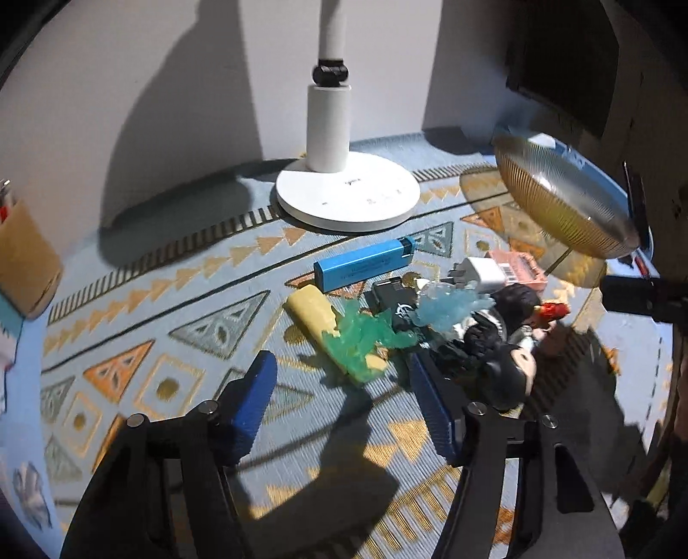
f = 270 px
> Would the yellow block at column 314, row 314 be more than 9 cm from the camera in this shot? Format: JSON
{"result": true}
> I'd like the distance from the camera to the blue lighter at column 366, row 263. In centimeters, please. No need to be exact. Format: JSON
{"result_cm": 19}
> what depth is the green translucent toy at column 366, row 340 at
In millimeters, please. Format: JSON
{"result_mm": 146}
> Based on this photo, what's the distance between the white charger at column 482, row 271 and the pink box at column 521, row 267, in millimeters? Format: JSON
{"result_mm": 55}
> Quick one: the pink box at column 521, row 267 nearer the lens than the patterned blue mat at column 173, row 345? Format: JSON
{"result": false}
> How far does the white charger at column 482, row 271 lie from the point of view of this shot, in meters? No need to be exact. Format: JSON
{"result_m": 0.18}
